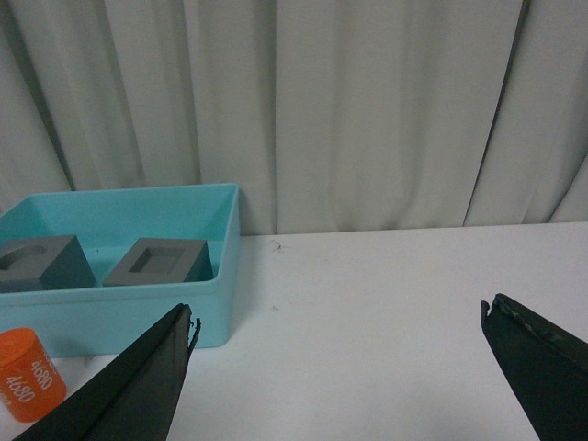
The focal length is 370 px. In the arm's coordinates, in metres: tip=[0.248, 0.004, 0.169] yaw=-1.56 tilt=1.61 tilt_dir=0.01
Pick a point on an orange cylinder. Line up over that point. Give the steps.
Orange cylinder: at (31, 383)
Going straight down, the gripper lands: below the image
Error right in the image ≈ -0.253 m
Error up in the image ≈ 0.145 m
Image right, in the arm's axes = (cos(yaw), sin(yaw)) = (cos(-1.56), sin(-1.56)) = (0.011, -1.000)
Image up, in the arm's axes = (-sin(yaw), cos(yaw)) = (1.000, 0.011)
Move = error right * image right + error up * image up = -0.253 * (0.011, -1.000) + 0.145 * (1.000, 0.011) = (0.142, 0.255) m
New position = tip + move = (0.248, 0.004) + (0.142, 0.255) = (0.390, 0.259) m
Distance to move = sqrt(0.142^2 + 0.255^2) = 0.292 m
Lined up already (within 0.02 m)? 0.292 >= 0.02, so no
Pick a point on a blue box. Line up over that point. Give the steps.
Blue box: at (101, 319)
Going straight down, the gripper lands: below the image
Error right in the image ≈ -0.215 m
Error up in the image ≈ 0.208 m
Image right, in the arm's axes = (cos(yaw), sin(yaw)) = (cos(-1.56), sin(-1.56)) = (0.011, -1.000)
Image up, in the arm's axes = (-sin(yaw), cos(yaw)) = (1.000, 0.011)
Move = error right * image right + error up * image up = -0.215 * (0.011, -1.000) + 0.208 * (1.000, 0.011) = (0.206, 0.217) m
New position = tip + move = (0.248, 0.004) + (0.206, 0.217) = (0.454, 0.221) m
Distance to move = sqrt(0.206^2 + 0.217^2) = 0.299 m
Lined up already (within 0.02 m)? 0.299 >= 0.02, so no
